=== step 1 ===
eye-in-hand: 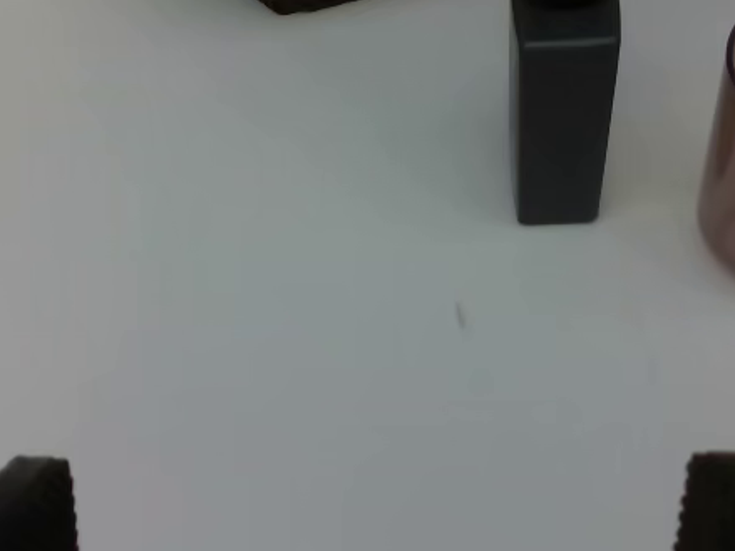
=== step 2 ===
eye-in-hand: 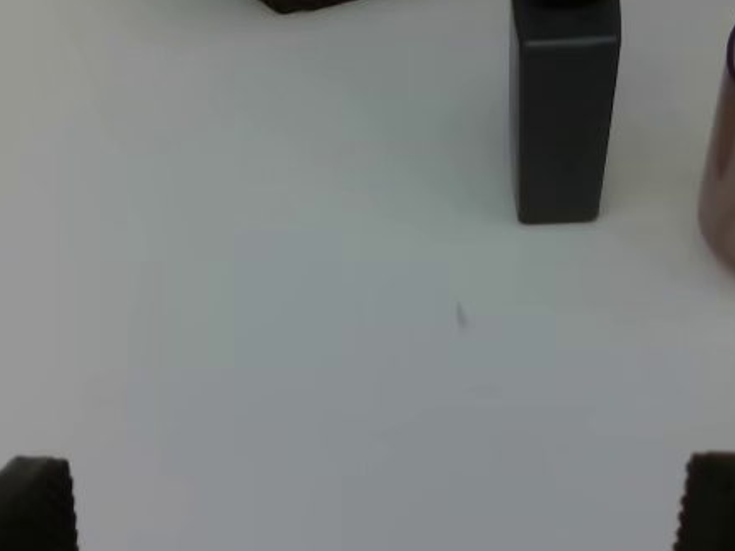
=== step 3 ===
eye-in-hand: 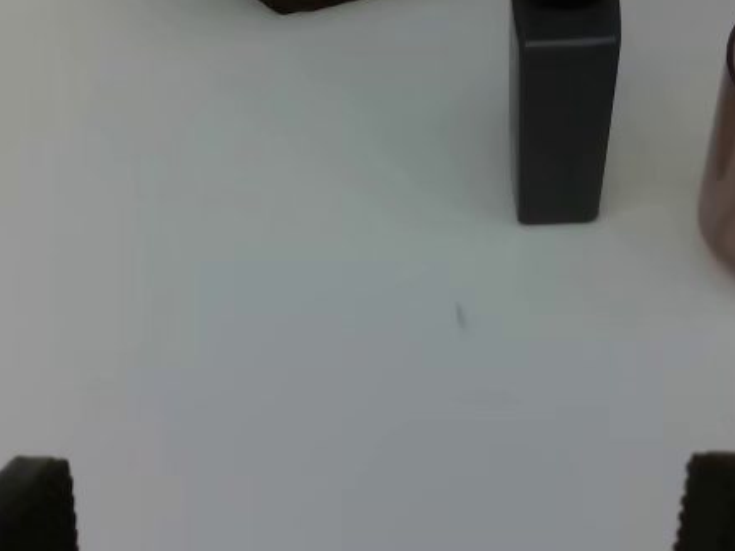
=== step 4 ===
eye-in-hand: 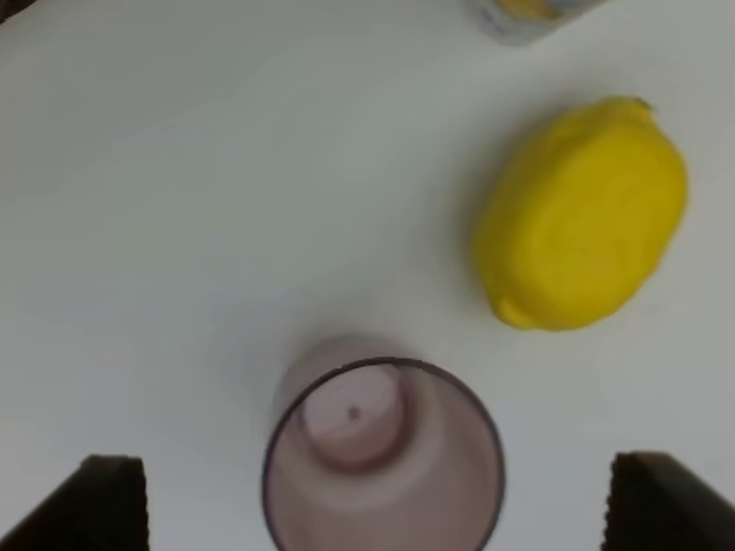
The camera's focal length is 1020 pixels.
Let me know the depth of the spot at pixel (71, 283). 366 mm
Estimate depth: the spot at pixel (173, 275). 370 mm
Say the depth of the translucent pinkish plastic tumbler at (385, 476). 386 mm
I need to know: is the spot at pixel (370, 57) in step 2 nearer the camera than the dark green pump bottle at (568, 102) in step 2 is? no
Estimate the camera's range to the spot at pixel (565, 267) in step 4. 329 mm
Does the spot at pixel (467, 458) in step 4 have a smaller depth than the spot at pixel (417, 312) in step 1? yes
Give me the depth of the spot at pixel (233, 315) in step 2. 417 mm
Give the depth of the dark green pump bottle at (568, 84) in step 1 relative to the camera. 356 mm
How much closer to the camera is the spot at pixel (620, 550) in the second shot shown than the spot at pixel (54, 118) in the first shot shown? 132 mm
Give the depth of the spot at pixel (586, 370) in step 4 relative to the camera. 393 mm
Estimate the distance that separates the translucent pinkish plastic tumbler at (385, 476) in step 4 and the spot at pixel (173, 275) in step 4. 109 mm
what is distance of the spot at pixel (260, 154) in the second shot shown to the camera 461 mm
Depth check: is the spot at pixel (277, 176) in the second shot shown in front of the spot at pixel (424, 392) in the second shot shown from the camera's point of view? no
